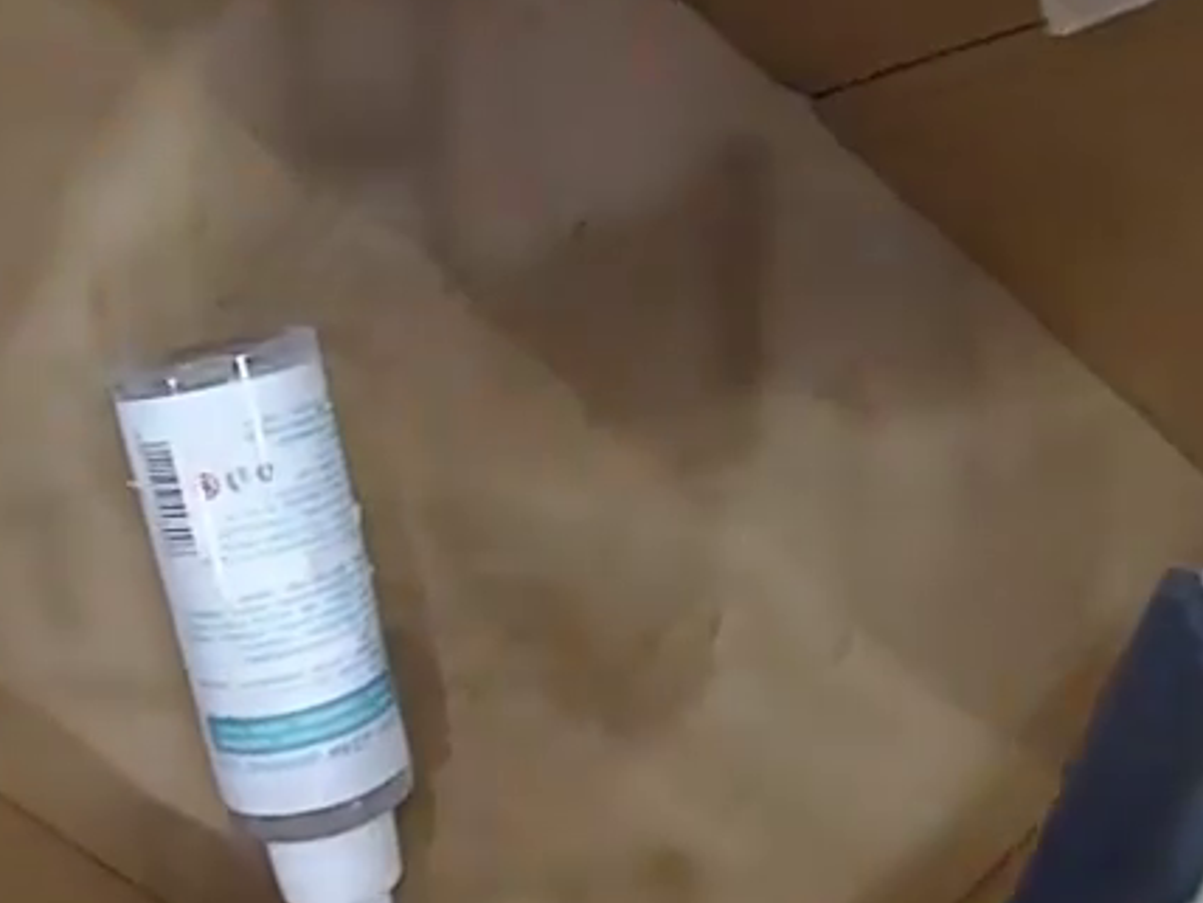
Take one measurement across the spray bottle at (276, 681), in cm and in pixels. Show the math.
Physical span ≈ 3.9 cm
Endpoints: (191, 702), (390, 653)
Apparent span = √((390 − 191)² + (702 − 653)²) = 205 px
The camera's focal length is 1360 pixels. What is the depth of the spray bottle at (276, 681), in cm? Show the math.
Depth = focal length × physical span ÷ apparent span = 1360 × 3.9 ÷ 205 = 25.9 cm
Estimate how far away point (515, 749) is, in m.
0.300
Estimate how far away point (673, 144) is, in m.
0.264
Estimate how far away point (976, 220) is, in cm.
24.8
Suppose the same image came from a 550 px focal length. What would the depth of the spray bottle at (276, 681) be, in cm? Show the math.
Depth = focal length × physical span ÷ apparent span = 550 × 3.9 ÷ 205 = 10.5 cm
